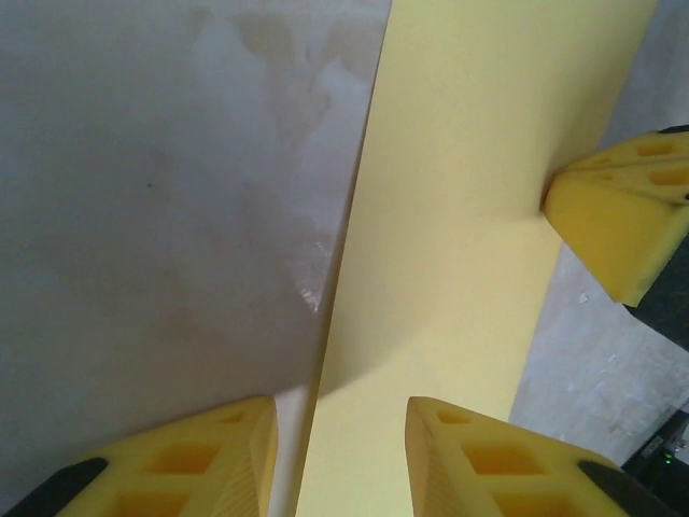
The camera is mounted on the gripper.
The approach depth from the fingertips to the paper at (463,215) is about 3.7 cm.
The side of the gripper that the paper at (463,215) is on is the right.
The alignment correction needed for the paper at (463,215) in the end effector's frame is 3.2 cm to the right and 3.4 cm up.
